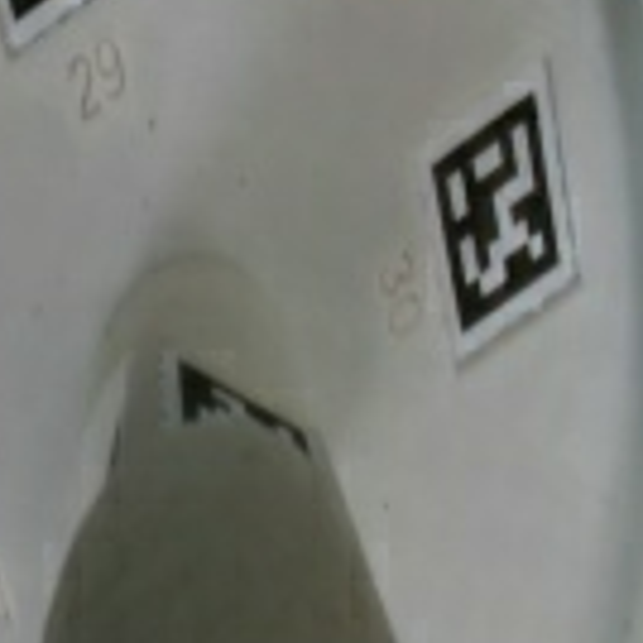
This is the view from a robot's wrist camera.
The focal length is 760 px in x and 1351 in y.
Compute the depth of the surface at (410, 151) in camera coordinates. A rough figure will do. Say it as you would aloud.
fourteen centimetres
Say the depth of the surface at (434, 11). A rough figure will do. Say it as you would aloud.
fourteen centimetres
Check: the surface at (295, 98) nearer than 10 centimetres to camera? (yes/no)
no
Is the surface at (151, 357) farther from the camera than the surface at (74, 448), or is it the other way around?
the surface at (74, 448)
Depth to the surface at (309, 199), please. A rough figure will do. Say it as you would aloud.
fourteen centimetres
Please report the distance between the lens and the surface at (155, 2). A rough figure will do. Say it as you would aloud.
thirteen centimetres
